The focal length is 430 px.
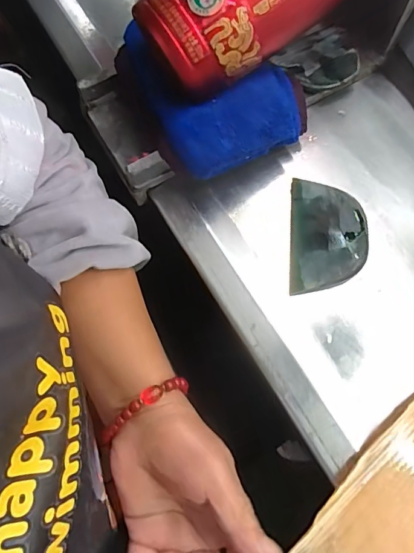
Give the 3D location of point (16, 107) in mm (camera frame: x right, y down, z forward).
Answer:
(-121, -110, 267)

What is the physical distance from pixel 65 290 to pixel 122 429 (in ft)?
0.320

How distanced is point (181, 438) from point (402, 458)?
13.5 centimetres

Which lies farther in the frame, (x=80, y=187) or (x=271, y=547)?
(x=80, y=187)

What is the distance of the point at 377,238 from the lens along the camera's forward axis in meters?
0.324

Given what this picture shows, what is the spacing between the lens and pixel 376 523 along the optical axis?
0.854 feet

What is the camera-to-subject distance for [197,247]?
1.075ft

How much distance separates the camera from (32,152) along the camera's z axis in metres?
0.273

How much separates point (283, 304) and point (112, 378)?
0.430 feet

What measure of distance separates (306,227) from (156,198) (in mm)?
119

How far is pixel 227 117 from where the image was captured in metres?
0.298

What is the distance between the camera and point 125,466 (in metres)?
0.289

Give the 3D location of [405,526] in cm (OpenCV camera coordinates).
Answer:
(11.4, 14.0, 26.1)

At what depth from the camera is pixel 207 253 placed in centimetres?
32.7

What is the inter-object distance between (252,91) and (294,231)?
0.107m

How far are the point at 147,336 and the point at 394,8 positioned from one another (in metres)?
0.313

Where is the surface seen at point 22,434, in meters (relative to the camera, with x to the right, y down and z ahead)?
(-0.084, 0.069, 0.201)

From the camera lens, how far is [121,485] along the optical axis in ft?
0.957

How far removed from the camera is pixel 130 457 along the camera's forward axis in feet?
0.940
